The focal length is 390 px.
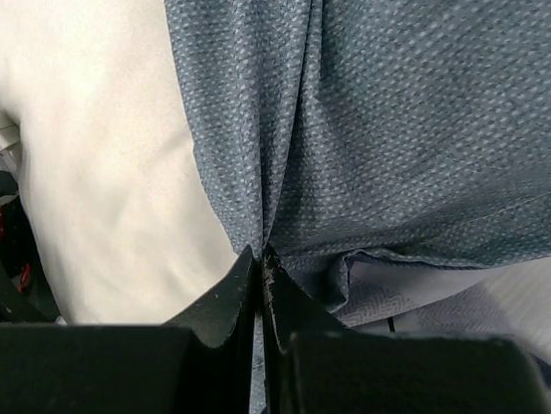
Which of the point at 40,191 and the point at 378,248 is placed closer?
the point at 378,248

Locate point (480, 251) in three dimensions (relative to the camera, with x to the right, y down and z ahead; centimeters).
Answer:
(7.5, 1.6, 14.6)

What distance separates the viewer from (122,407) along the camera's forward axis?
0.032 metres

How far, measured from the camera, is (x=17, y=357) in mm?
34

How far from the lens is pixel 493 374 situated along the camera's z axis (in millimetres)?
34

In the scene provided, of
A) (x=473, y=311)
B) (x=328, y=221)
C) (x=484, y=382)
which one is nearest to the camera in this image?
(x=484, y=382)

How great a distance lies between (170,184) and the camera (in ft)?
0.582

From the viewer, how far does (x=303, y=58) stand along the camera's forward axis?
0.358ft

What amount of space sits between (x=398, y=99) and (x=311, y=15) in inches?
1.28

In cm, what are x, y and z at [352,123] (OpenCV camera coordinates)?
(2.2, -2.4, 11.2)

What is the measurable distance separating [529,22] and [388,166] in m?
0.046

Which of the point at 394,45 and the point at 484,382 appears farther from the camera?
the point at 394,45

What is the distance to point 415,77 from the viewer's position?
0.099 metres

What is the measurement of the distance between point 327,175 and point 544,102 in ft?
0.187

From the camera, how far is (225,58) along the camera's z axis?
0.119 meters

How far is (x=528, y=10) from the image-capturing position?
0.087 m

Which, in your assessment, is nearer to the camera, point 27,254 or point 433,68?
point 433,68

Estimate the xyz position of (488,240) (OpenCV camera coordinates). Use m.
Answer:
(0.076, 0.012, 0.142)

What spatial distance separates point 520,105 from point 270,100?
0.064 meters

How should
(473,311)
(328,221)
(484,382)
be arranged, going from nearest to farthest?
(484,382)
(328,221)
(473,311)

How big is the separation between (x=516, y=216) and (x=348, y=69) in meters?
0.079

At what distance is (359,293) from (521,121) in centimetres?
10.5

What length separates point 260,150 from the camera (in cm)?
12.0
